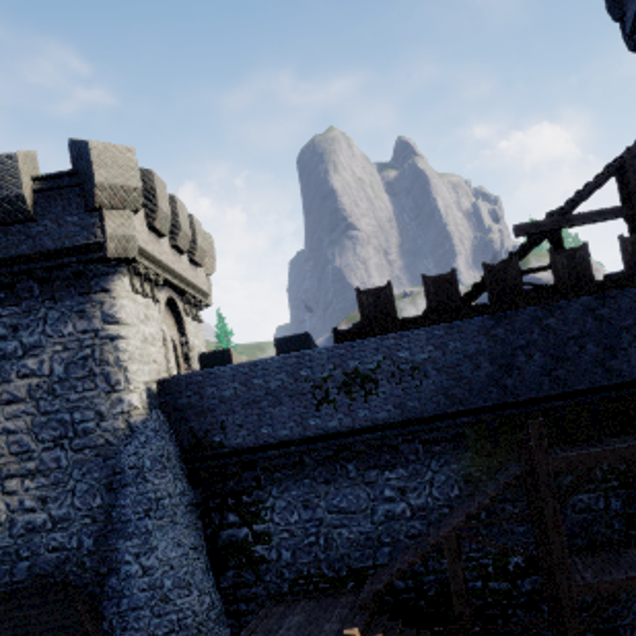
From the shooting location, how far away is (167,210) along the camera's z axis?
74.5 ft

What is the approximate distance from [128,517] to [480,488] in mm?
10071

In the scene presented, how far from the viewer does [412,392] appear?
62.5ft

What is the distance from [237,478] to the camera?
20.4m

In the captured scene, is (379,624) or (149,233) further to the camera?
(149,233)

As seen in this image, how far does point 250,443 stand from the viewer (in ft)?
65.9

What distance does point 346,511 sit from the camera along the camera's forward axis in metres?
19.7

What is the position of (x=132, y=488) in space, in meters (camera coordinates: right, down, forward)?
(-5.09, 4.86, 18.75)

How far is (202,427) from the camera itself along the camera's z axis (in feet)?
67.1

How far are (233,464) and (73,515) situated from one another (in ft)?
15.1

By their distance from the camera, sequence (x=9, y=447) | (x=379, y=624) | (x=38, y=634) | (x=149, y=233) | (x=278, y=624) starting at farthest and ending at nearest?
(x=149, y=233)
(x=9, y=447)
(x=38, y=634)
(x=278, y=624)
(x=379, y=624)

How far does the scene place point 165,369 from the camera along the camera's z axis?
73.4ft

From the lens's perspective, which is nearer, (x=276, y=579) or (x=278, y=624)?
(x=278, y=624)

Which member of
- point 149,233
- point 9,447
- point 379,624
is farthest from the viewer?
point 149,233

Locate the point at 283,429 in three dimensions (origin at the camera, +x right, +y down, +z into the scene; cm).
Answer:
(-98, 343, 1987)

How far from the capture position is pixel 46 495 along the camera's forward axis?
1915 centimetres

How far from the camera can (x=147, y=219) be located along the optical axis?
2178 cm

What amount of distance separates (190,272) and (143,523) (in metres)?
11.1

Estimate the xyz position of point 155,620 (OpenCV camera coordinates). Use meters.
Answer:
(-4.33, 8.24, 17.72)

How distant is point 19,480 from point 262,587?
7651 millimetres

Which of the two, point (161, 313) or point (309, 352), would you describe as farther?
point (161, 313)

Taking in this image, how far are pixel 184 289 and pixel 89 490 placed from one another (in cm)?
888

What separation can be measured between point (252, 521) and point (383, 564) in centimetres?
430
